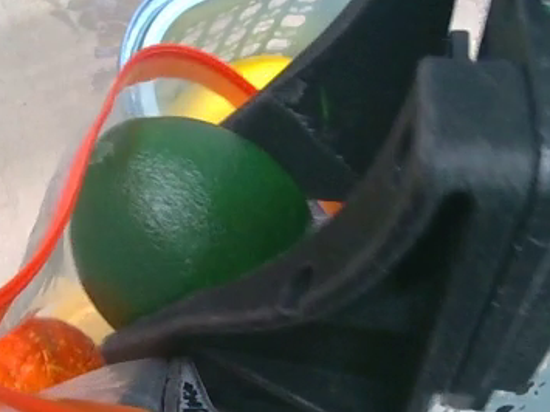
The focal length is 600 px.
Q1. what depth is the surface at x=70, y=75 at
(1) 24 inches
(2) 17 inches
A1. 2

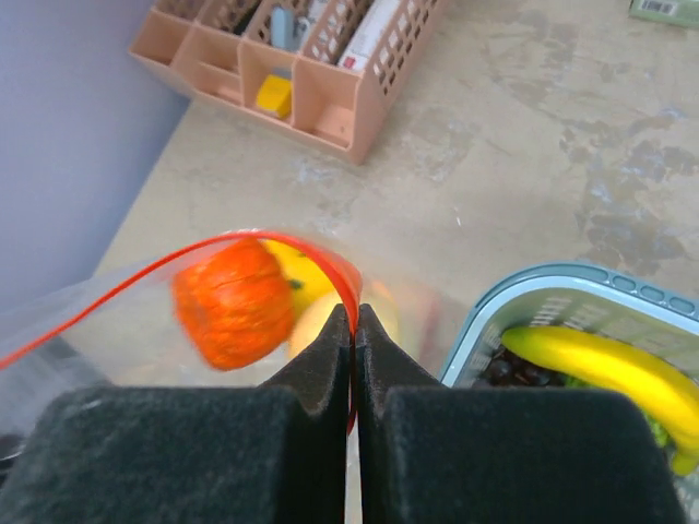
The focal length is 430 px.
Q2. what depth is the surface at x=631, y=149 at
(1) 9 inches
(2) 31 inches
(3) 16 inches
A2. 3

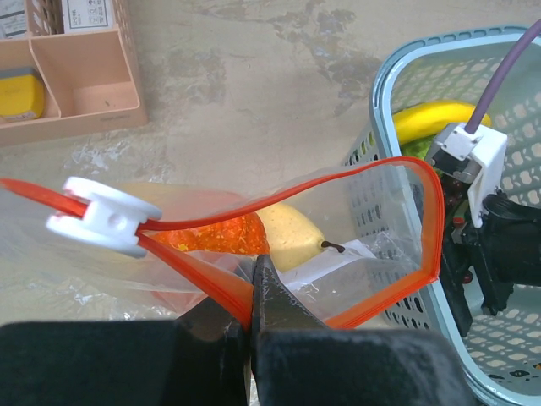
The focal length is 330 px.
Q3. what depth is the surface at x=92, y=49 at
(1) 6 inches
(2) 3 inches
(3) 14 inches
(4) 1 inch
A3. 3

